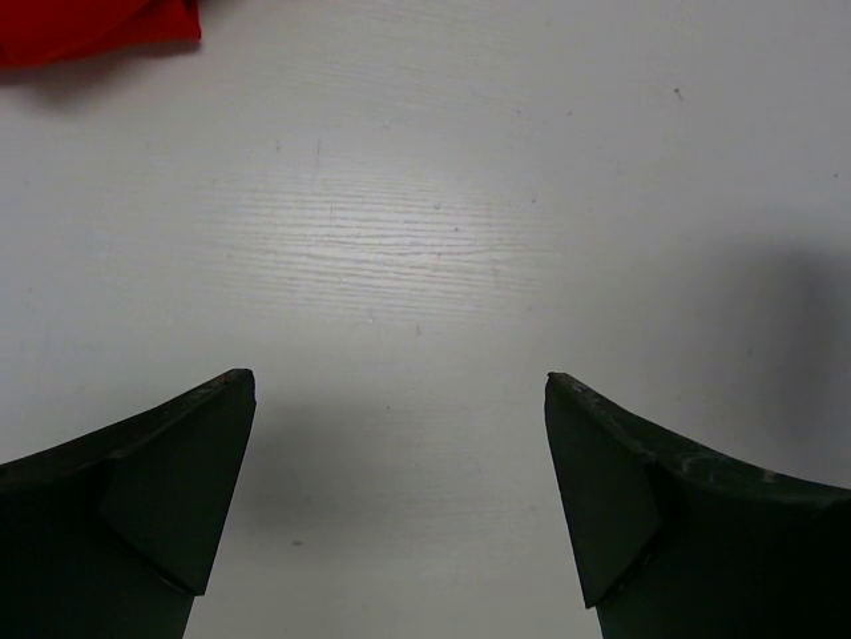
The red cloth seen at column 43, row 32 is on the left or the right of the end effector?
=> Left
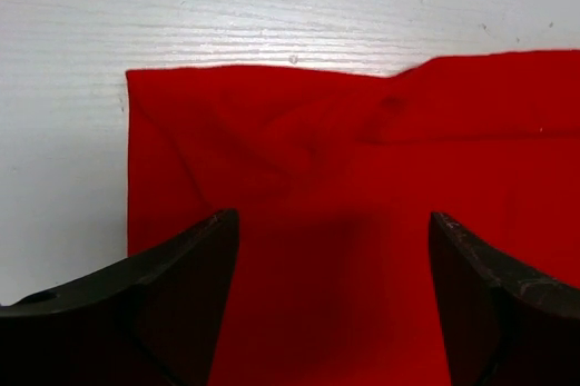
The red cloth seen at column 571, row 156 is on the left or the right of the end effector?
=> Right
